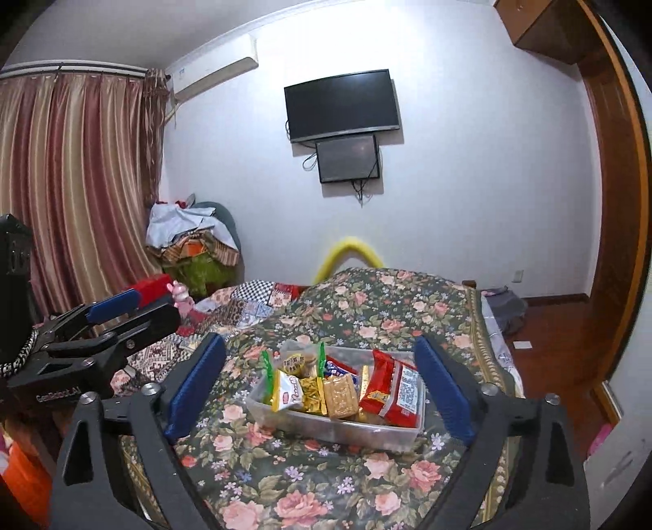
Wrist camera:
[request] Report the depth value at the spot at (306,220).
[reply] ~1.75 m.
[request] What depth would a depth sensor at the camera report for the cracker pack?
[reply] ~0.29 m.
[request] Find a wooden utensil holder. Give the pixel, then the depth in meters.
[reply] I can't spot any wooden utensil holder.
